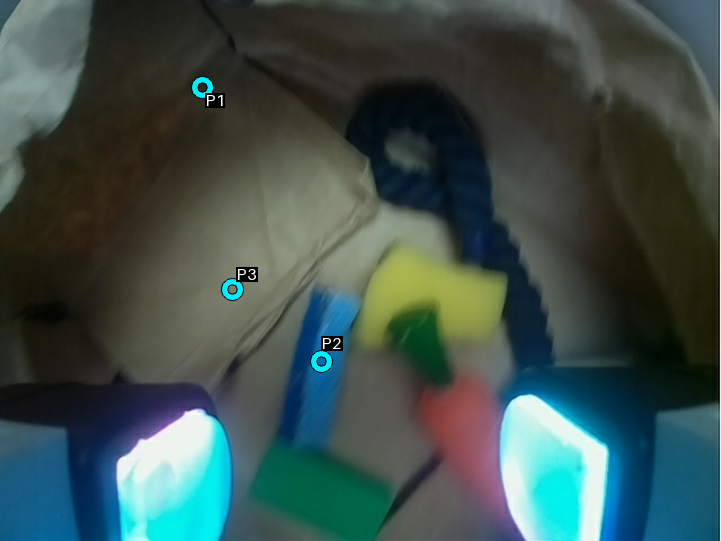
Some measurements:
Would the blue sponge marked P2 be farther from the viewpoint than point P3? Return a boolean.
False
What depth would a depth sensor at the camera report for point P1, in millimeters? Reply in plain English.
The camera is separated from point P1 by 166 millimeters.
